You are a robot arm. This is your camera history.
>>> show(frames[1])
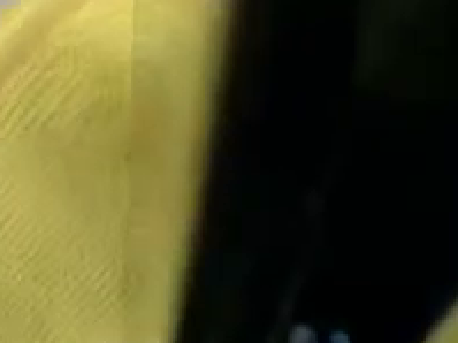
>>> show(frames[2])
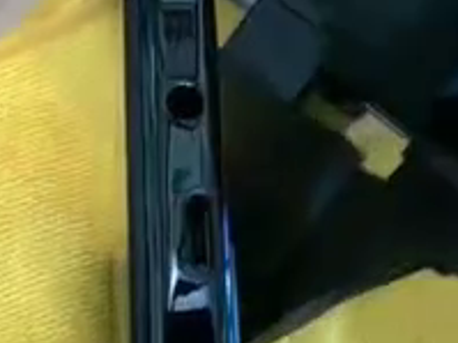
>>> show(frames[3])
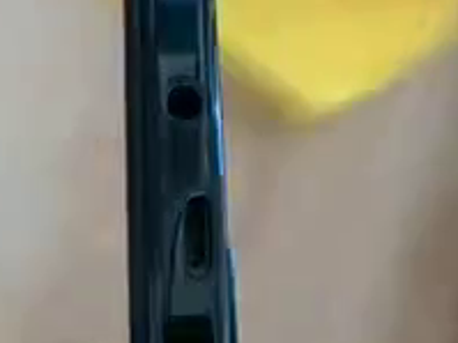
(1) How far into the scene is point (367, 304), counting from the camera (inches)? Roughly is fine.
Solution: ~14 in.
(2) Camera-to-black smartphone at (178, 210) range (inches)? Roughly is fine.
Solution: ~3 in.
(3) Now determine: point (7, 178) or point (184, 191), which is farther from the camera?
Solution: Point (7, 178).
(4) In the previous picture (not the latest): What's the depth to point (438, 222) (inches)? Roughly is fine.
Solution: ~6 in.
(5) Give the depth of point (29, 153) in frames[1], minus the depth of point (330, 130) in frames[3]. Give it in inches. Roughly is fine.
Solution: -8 in.
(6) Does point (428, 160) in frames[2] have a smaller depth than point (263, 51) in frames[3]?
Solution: Yes.
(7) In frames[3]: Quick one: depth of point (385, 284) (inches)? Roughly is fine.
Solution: ~14 in.
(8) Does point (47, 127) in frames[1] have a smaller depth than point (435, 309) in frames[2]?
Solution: Yes.
